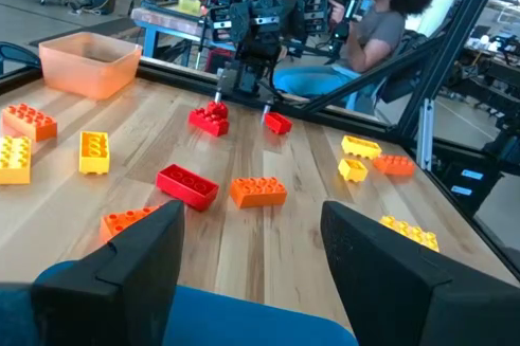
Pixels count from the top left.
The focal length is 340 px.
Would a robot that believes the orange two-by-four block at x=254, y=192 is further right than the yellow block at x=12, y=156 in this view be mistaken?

No.

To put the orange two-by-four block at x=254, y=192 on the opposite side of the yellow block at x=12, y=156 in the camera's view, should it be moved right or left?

Left.

